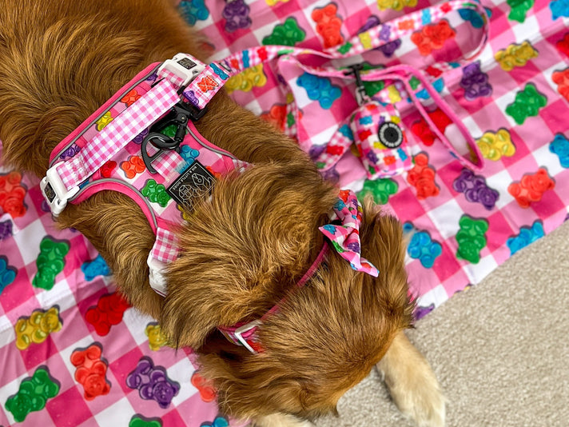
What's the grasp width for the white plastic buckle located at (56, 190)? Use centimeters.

approximately 5.3 centimeters

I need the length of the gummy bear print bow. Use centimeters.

approximately 8.5 centimeters

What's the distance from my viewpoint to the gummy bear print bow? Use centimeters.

approximately 83.7 centimeters

